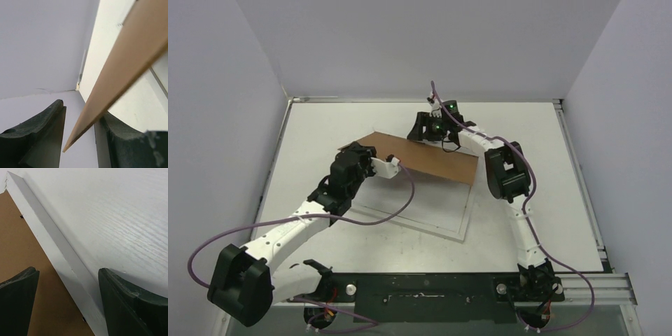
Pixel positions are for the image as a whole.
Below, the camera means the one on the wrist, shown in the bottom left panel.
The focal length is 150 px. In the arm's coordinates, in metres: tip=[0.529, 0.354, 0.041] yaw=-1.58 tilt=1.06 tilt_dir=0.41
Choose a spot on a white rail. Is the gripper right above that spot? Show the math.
White rail: pixel (63, 259)
Spot straight below the gripper: (67, 270)
Error right in the image: about -0.005 m
Error up in the image: about 0.011 m
Image right, in the arm's axes = (cos(yaw), sin(yaw)) = (cos(-1.58), sin(-1.58)) = (-0.009, -1.000)
Image up, in the arm's axes = (-sin(yaw), cos(yaw)) = (1.000, -0.009)
Move = error right * image right + error up * image up = -0.005 * (-0.009, -1.000) + 0.011 * (1.000, -0.009) = (0.011, 0.005) m
New position = tip + move = (0.529, 0.354) + (0.011, 0.005) = (0.540, 0.359) m
Distance to move = sqrt(0.011^2 + 0.005^2) = 0.012 m
Lined up (within 0.02 m)? 0.012 < 0.02, so yes
